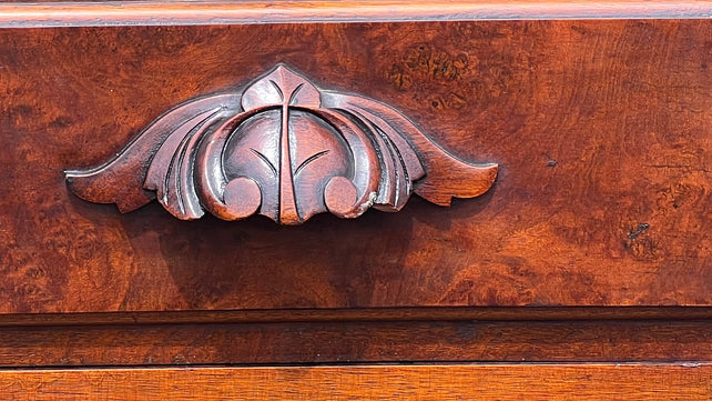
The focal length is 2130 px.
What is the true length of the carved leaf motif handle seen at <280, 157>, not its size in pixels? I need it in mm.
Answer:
Roughly 165 millimeters.
